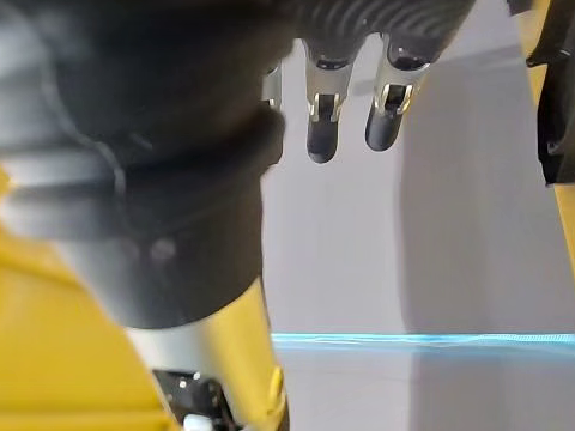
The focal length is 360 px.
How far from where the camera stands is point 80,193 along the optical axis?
5.8 centimetres

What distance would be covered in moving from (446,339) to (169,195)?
0.800m

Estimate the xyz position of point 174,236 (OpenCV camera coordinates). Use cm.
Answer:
(-1.9, 0.4, 6.1)

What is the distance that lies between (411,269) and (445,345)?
6.69 inches

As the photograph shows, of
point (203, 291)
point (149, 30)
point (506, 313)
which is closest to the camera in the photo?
point (149, 30)

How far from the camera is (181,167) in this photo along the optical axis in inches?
2.21

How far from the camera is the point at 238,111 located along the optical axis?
59mm

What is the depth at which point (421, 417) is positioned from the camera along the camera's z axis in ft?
2.298

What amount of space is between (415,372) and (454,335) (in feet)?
0.363

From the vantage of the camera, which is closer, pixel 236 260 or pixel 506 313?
pixel 236 260

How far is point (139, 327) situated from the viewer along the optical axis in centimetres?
7.3

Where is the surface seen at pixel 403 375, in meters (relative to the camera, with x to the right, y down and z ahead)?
(0.238, 0.331, 0.742)

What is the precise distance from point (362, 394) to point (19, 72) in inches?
33.03

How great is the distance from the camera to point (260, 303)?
0.266 ft

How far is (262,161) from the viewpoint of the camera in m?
0.063

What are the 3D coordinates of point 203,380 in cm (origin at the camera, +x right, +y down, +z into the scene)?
(-1.8, 3.6, 7.9)

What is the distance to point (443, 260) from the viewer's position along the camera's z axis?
792 millimetres

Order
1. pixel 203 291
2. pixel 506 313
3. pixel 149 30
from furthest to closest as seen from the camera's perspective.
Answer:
pixel 506 313 > pixel 203 291 > pixel 149 30

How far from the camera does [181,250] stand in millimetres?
63

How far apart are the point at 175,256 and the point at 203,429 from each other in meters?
0.050

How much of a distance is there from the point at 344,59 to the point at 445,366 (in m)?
0.742

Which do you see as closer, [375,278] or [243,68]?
[243,68]

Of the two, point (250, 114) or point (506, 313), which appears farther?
point (506, 313)
